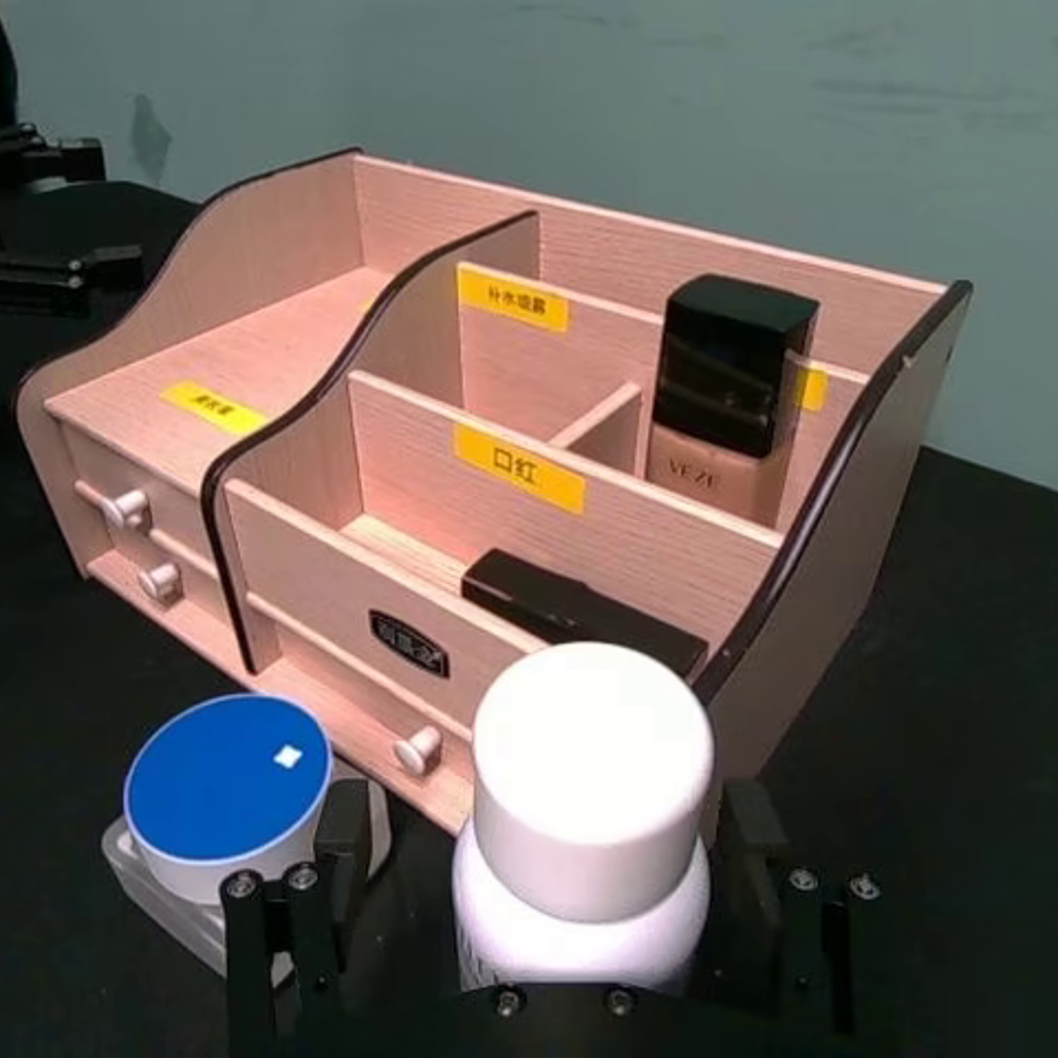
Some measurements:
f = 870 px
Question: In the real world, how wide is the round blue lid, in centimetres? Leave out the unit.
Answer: 5.2

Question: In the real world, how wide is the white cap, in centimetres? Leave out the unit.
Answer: 3.3

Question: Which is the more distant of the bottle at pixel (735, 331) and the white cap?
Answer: bottle

